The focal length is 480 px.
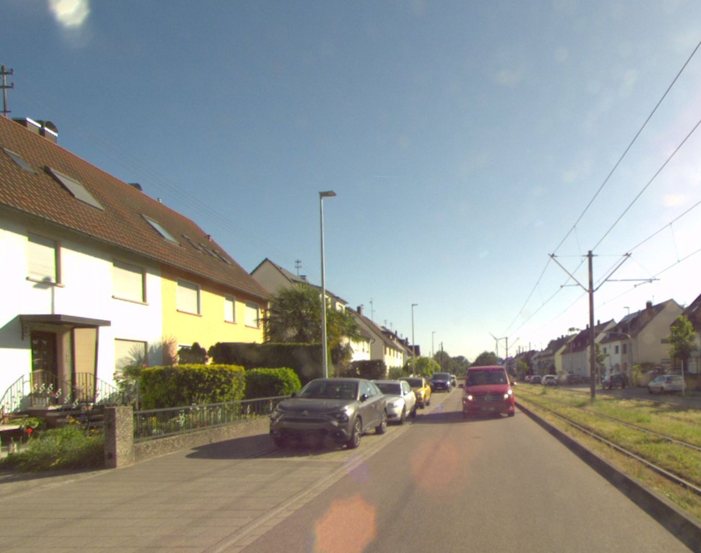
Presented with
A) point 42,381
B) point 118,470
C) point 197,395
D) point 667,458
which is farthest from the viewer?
point 42,381

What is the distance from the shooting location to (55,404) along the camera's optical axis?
16.1m

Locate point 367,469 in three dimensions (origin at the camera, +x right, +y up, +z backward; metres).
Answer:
(0.29, -3.52, -8.55)

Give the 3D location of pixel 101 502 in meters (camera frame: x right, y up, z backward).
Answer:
(-3.28, -3.13, -7.15)

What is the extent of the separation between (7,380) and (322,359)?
875cm

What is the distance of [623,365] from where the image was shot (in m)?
55.1

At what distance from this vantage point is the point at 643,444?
346 inches

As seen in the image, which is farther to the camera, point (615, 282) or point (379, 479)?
point (615, 282)

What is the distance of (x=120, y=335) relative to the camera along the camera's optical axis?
61.7 ft

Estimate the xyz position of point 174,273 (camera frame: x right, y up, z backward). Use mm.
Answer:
(-6542, -131, -22051)

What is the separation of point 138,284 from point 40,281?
392 centimetres

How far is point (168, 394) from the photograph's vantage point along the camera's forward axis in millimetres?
14625

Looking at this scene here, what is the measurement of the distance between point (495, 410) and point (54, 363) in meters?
13.6

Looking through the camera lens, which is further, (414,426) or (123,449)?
(414,426)

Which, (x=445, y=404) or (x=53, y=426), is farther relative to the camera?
(x=445, y=404)

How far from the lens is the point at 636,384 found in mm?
43032

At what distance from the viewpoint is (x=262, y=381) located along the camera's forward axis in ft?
56.3

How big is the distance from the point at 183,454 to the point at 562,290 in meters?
16.6

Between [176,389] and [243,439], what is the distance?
271 cm

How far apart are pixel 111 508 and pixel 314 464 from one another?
343cm

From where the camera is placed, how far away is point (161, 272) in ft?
69.9

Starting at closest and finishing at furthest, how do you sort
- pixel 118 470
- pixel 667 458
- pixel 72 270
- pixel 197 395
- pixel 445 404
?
pixel 667 458
pixel 118 470
pixel 197 395
pixel 72 270
pixel 445 404

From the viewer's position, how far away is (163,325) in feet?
68.6
